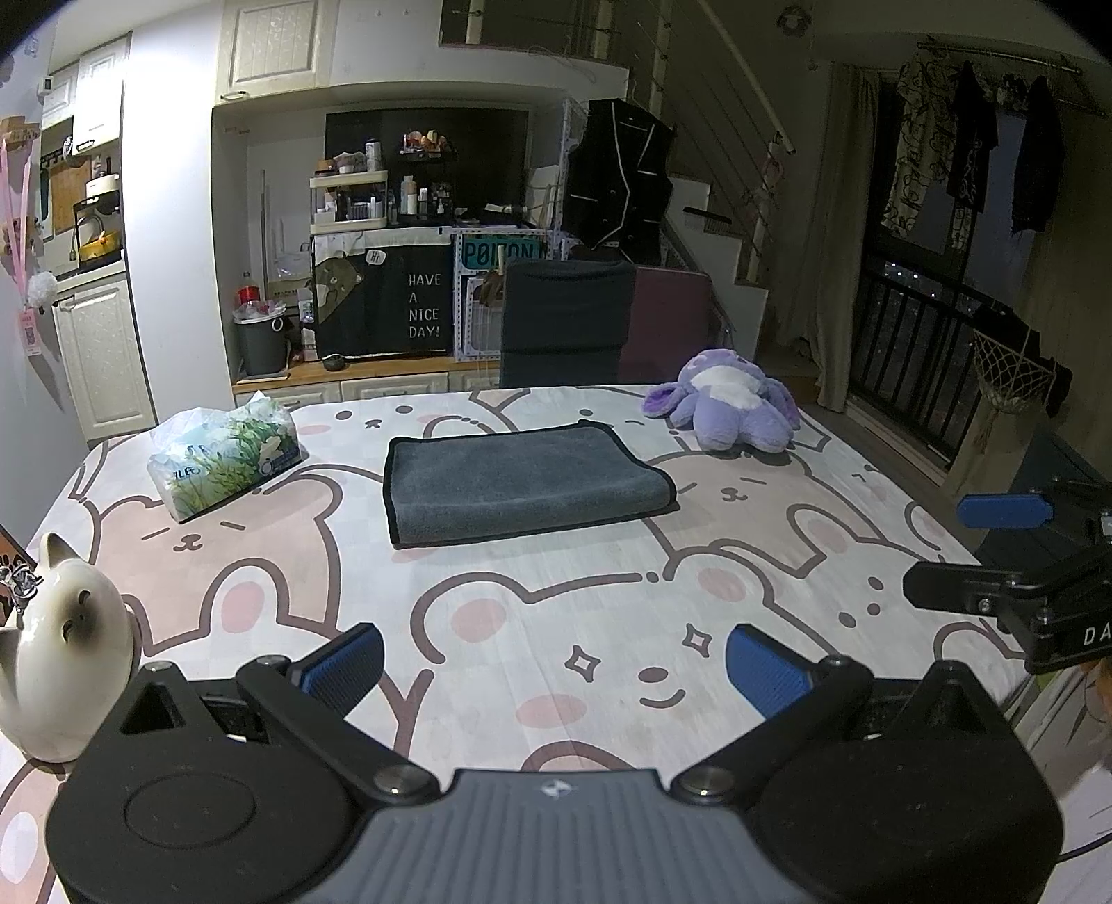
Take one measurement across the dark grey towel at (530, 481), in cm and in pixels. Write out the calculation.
Real span ≈ 30.2 cm
Edge pixels: (383, 494), (658, 470)
Apparent span = √((658 - 383)² + (494 - 470)²) = 276 px
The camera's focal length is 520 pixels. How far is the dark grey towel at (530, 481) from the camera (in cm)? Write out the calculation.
Distance from the camera = focal length · real span / apparent span = 520 · 30.2 / 276 = 56.9 cm
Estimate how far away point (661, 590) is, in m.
0.462
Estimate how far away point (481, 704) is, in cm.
35.1
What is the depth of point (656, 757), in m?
0.324
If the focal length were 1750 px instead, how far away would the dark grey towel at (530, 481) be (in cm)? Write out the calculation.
Distance from the camera = focal length · real span / apparent span = 1750 · 30.2 / 276 = 191.5 cm
